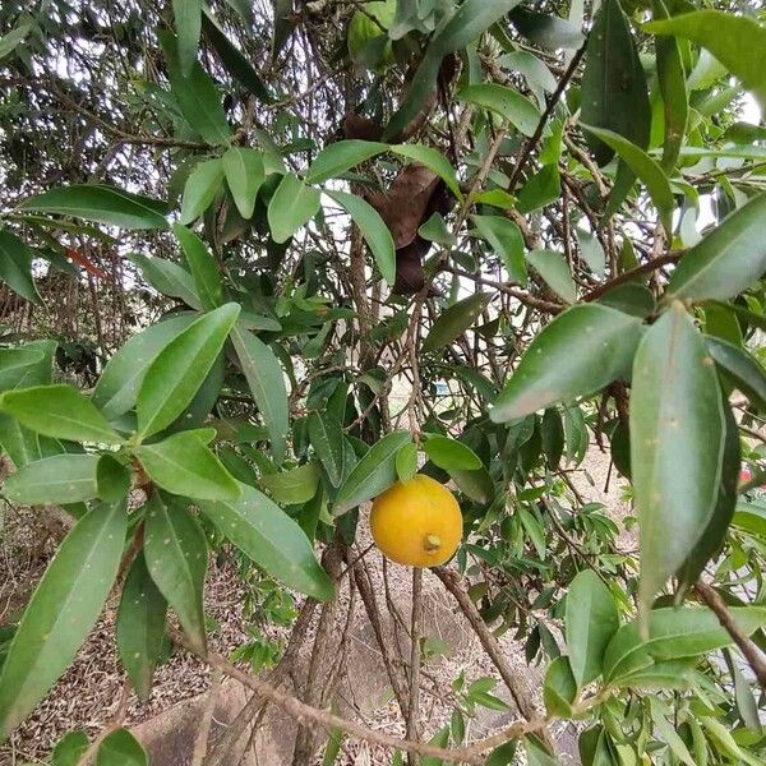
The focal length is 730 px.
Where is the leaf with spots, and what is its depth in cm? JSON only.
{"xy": [674, 446], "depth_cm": 23.4}
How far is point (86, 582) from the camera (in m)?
0.30
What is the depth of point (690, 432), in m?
0.24
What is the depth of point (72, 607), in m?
0.30
